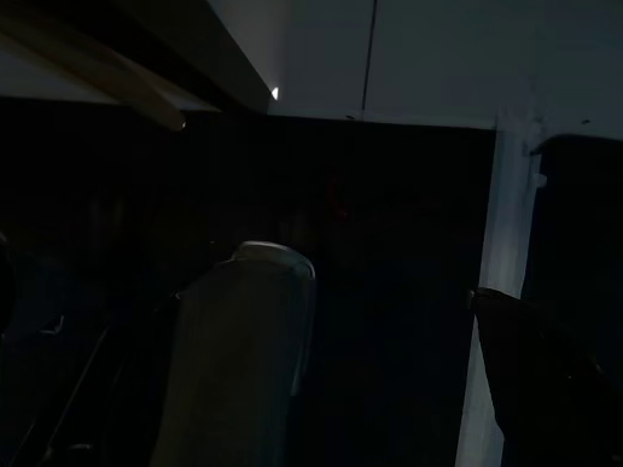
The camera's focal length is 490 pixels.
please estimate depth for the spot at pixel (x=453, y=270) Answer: 24.9 in
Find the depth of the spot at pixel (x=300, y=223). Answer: 24.7 in
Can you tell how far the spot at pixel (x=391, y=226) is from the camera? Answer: 24.6 in
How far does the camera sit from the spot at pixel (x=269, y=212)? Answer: 24.7 in
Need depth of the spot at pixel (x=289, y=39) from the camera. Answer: 22.9 in
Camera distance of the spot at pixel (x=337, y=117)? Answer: 23.7 in
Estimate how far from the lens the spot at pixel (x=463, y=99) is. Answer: 23.3 in
